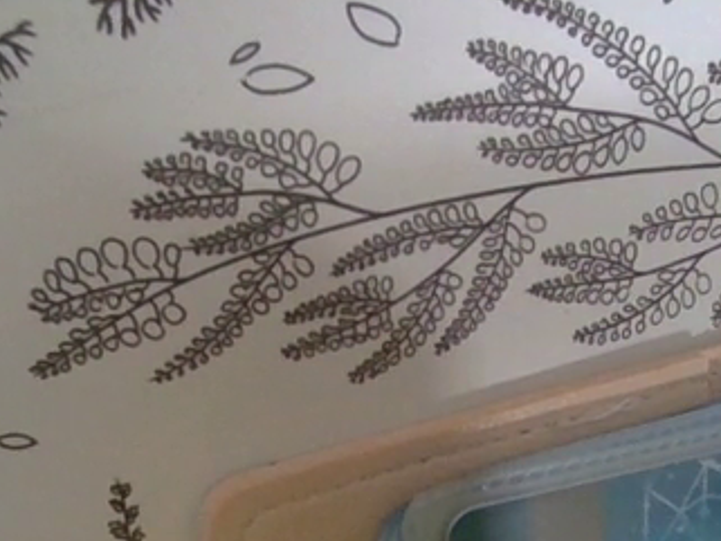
**the camera and the point at [403, 411] less than 4 centimeters apart?**
No

**the camera and the point at [542, 268] less than 6 centimeters apart?**
No

**the camera and the point at [618, 93] less than 7 centimeters apart?**
No

**the camera and the point at [510, 216] less than 7 centimeters apart?**
No

**the camera and the point at [654, 292] less than 20 centimeters apart?**
Yes

